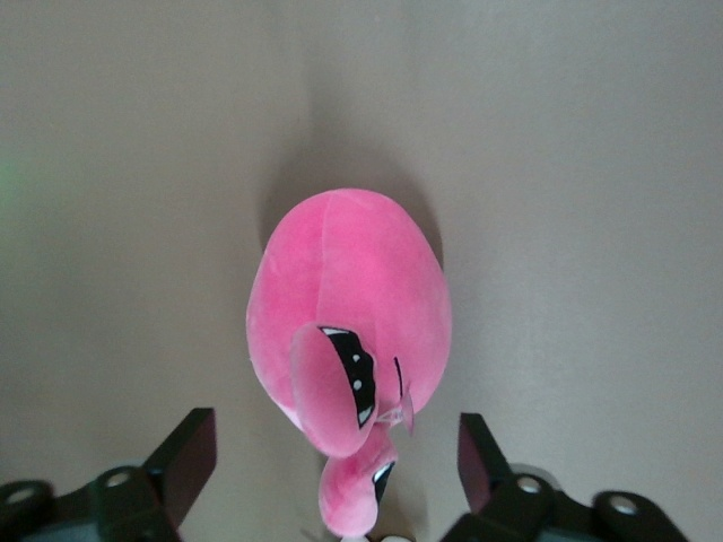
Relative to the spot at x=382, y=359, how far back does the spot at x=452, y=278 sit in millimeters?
131 millimetres.
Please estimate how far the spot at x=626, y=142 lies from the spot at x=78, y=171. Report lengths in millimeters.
440 millimetres.
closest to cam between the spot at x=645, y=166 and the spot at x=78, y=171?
The spot at x=645, y=166.
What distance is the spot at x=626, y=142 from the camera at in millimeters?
285 millimetres.
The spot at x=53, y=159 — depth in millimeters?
388 millimetres.
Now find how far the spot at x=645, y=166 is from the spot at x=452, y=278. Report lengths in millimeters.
151 millimetres.
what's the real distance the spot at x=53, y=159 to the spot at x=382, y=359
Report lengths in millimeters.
365 millimetres.
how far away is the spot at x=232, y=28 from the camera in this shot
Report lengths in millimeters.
311 millimetres.
